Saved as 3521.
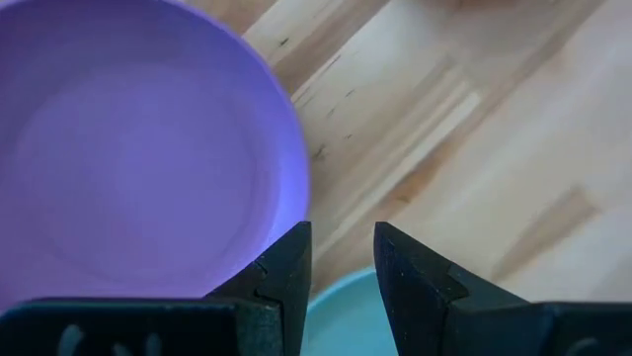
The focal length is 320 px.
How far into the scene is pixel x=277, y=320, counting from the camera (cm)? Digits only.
5.3
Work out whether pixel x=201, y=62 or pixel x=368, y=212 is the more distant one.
pixel x=368, y=212
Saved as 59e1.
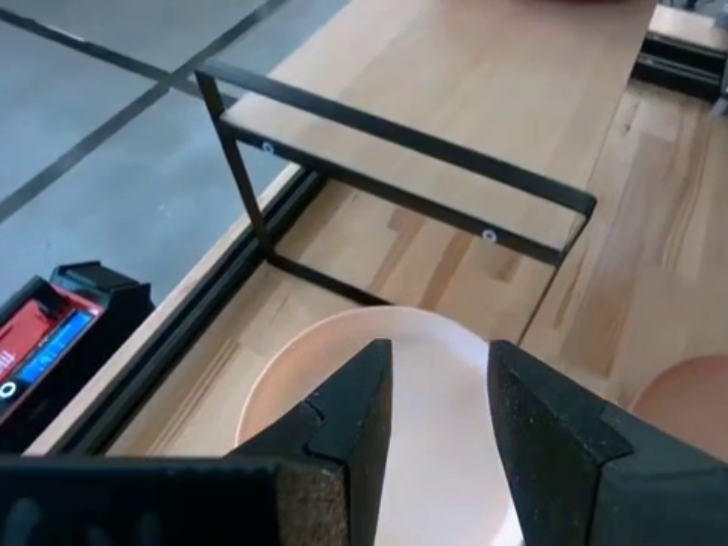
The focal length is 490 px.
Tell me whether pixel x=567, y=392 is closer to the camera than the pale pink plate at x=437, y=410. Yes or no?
yes
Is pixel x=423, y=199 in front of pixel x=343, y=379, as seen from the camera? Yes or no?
no
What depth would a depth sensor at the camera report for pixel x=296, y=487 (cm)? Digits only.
3.8
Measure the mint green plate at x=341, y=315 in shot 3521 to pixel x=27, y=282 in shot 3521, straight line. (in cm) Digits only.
19.4
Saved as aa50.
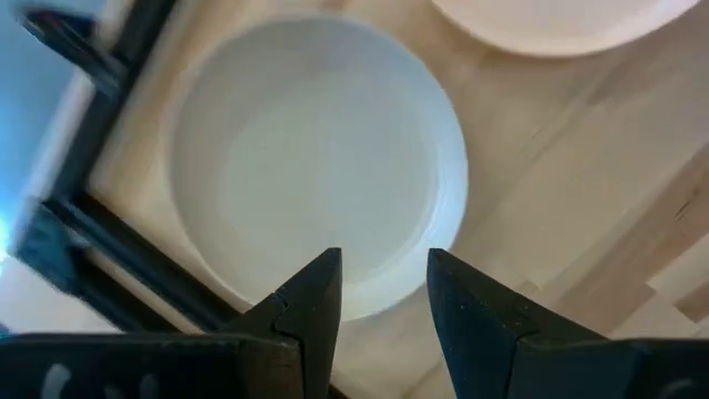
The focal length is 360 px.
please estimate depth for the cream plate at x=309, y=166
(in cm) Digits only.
25.9
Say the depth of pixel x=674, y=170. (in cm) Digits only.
21.9
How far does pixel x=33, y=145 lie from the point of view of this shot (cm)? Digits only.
28.6
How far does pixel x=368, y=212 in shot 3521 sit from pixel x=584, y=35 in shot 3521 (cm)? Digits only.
18.6
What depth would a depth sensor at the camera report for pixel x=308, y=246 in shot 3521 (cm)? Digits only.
8.8
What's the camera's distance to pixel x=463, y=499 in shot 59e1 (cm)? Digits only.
29.5
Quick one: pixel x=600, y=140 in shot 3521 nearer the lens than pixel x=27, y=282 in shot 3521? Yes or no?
no
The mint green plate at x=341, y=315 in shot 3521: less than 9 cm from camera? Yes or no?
no
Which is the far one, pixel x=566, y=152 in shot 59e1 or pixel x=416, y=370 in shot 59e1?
pixel x=416, y=370 in shot 59e1
